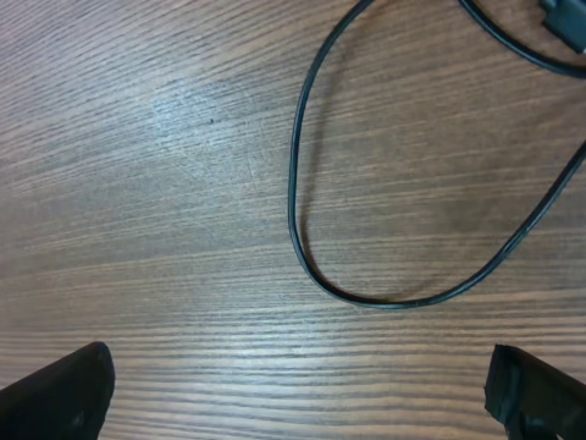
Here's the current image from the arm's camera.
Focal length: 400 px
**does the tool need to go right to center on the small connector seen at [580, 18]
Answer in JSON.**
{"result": true}

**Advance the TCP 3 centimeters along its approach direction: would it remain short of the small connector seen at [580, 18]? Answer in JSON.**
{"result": true}

